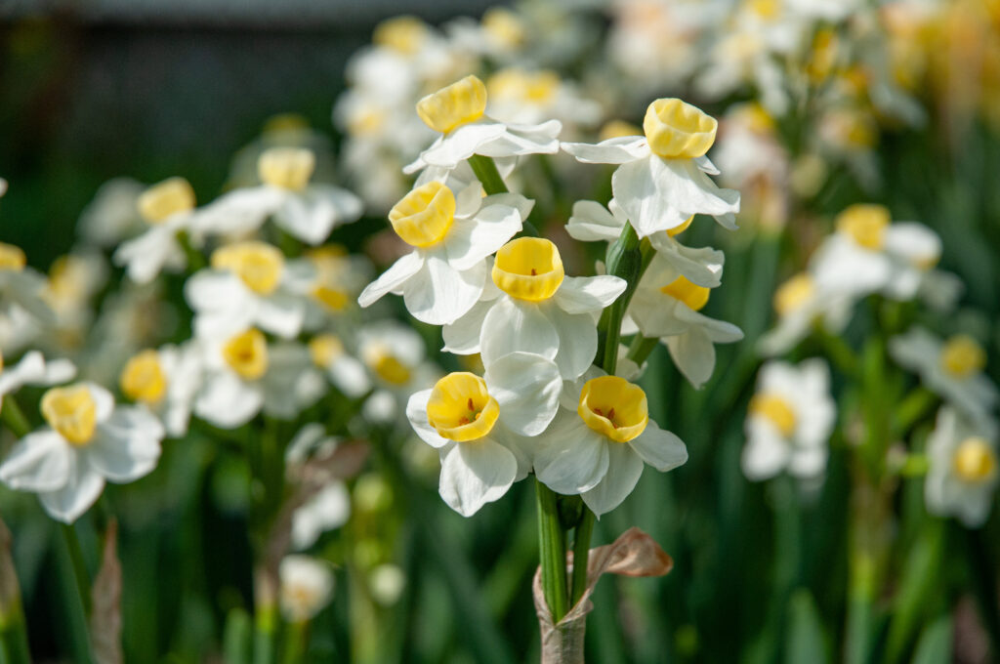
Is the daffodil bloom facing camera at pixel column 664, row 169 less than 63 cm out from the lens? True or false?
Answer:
True.
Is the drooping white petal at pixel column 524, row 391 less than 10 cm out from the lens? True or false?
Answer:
False.
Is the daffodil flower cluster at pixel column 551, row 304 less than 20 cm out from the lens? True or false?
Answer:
False.
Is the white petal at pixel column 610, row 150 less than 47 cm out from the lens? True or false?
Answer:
True.
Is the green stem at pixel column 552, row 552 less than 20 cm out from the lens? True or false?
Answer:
False.
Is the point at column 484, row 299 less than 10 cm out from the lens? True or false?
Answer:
False.
